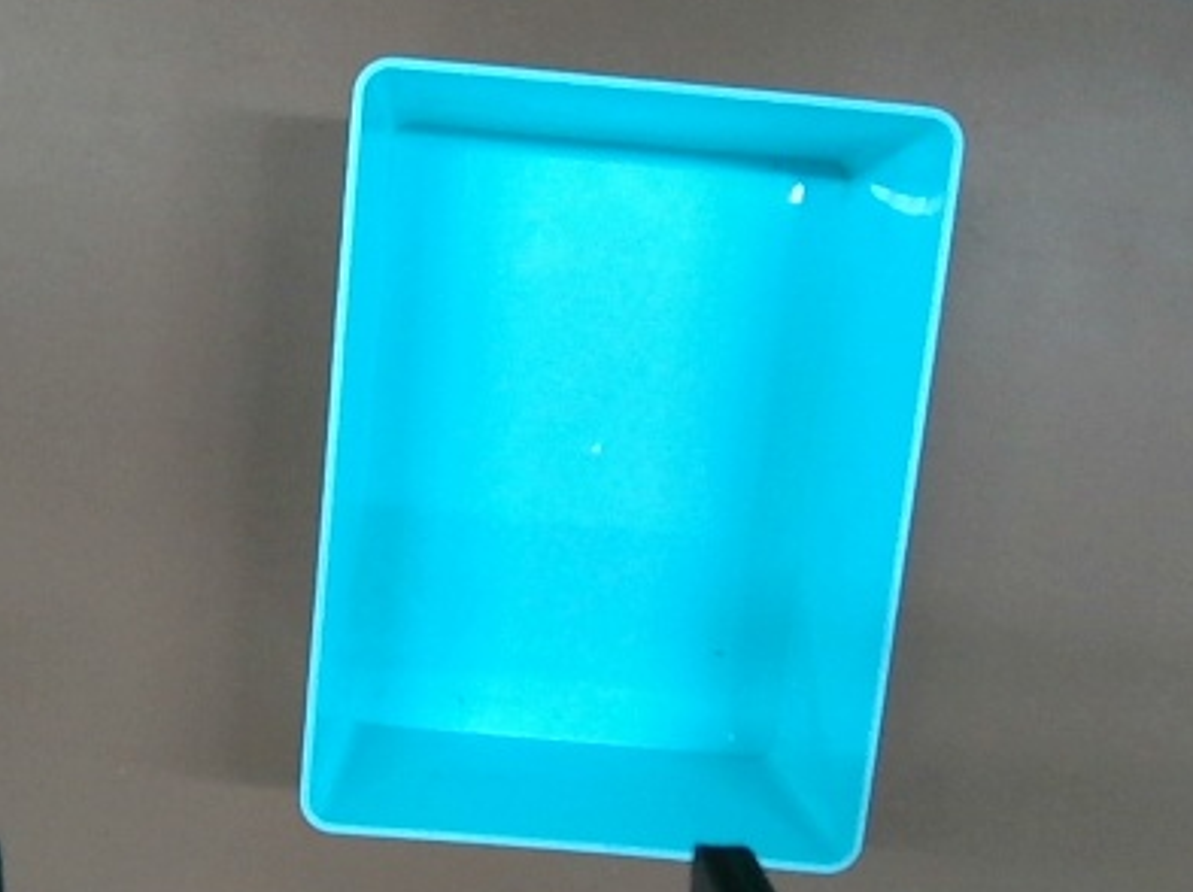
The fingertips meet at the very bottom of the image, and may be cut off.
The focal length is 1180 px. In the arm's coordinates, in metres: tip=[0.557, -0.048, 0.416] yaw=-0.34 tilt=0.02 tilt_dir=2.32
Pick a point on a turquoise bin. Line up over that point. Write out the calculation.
Turquoise bin: pixel (642, 317)
Where the gripper would land: (419, 475)
Offset right in the picture ≈ 0.108 m
Offset up in the picture ≈ 0.076 m
Picture right, in the arm's axes = (cos(yaw), sin(yaw)) = (cos(-0.34), sin(-0.34)) = (0.943, -0.333)
Picture up, in the arm's axes = (-sin(yaw), cos(yaw)) = (0.333, 0.943)
Move = offset right × picture right + offset up × picture up = 0.108 × (0.943, -0.333) + 0.076 × (0.333, 0.943) = (0.127, 0.036) m
New position = tip + move = (0.557, -0.048) + (0.127, 0.036) = (0.684, -0.012) m
Distance to move = √(0.127² + 0.036²) = 0.132 m
Lined up already (within 0.02 m)? 0.132 ≥ 0.02, so no
